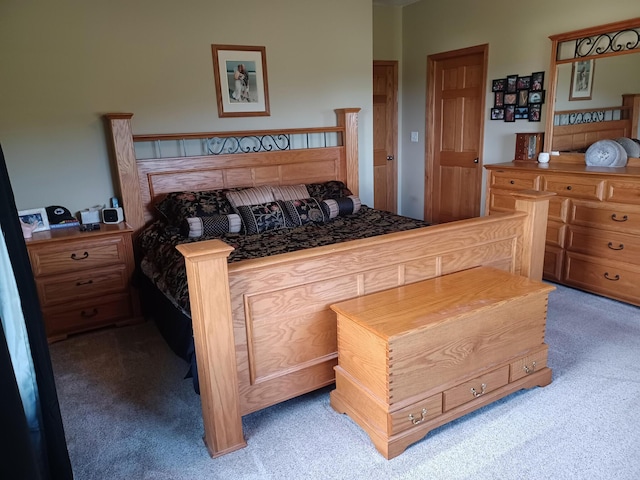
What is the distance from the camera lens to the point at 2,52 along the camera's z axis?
312cm

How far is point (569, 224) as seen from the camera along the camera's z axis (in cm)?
369

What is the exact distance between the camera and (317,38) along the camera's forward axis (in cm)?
420

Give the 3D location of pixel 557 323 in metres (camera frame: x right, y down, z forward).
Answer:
(1.62, 0.57, 3.19)

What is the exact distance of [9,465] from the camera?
40.6 inches

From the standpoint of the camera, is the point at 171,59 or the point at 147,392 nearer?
the point at 147,392

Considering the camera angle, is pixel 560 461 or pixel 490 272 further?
pixel 490 272

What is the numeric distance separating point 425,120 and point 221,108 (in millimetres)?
2593

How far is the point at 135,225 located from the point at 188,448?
202 centimetres

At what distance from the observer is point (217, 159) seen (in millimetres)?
3844

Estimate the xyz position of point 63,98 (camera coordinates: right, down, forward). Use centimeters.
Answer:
(-183, -101, 335)

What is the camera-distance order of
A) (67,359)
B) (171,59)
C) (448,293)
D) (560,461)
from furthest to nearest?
(171,59), (67,359), (448,293), (560,461)

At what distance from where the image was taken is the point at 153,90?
3.63 m

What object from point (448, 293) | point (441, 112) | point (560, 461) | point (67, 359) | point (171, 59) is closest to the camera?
point (560, 461)

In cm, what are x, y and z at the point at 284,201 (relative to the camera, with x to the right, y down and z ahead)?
(-28, -30, 364)

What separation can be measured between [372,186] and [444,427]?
9.58 ft

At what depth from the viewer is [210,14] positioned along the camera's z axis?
3717 mm

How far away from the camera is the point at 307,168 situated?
4250 mm

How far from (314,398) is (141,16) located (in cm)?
300

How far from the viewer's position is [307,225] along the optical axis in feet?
11.6

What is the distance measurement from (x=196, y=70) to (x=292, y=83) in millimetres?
862

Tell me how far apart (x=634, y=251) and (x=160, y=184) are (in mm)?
3528

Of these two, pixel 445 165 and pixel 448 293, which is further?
pixel 445 165
